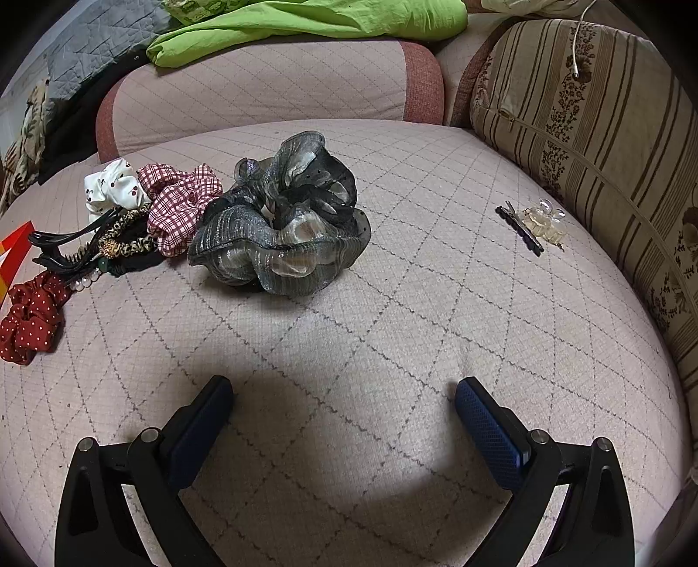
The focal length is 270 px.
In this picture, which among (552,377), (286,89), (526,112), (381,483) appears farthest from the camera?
(286,89)

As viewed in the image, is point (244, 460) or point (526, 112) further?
point (526, 112)

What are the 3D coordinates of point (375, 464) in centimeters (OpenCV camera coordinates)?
(1.1, 5.8, 8.3)

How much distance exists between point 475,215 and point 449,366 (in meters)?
0.14

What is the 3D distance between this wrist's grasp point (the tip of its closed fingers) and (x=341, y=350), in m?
0.02

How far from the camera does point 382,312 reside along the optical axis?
0.416 ft

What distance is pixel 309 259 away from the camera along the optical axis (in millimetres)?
88

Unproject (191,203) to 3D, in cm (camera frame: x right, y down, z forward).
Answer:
(-9.6, -6.2, 14.0)

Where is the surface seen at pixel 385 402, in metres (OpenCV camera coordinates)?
(0.016, 0.039, 0.099)

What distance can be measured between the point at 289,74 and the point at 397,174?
0.34 m

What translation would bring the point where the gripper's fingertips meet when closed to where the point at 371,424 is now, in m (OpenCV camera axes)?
(0.009, 0.010, -0.036)

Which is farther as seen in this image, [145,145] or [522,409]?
[145,145]

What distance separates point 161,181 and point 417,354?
0.18m

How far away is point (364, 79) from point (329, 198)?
1.444 ft

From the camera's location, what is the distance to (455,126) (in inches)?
17.23

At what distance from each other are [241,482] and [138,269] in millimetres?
147

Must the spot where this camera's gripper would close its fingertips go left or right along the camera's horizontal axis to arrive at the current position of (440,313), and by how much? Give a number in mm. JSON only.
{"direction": "right", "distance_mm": 46}

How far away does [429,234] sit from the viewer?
0.553 feet

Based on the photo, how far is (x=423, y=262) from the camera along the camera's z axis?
150 millimetres

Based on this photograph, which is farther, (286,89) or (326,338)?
(286,89)

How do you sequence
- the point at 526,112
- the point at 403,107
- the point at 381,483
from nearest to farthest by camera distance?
the point at 381,483
the point at 526,112
the point at 403,107

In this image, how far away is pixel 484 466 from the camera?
0.08 m

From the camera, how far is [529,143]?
11.53 inches

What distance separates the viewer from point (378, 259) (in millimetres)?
150

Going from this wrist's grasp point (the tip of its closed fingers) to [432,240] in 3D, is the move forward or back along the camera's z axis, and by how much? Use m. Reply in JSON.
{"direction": "forward", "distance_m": 0.035}

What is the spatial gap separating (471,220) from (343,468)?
0.617ft

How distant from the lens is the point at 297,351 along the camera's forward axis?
0.11 meters
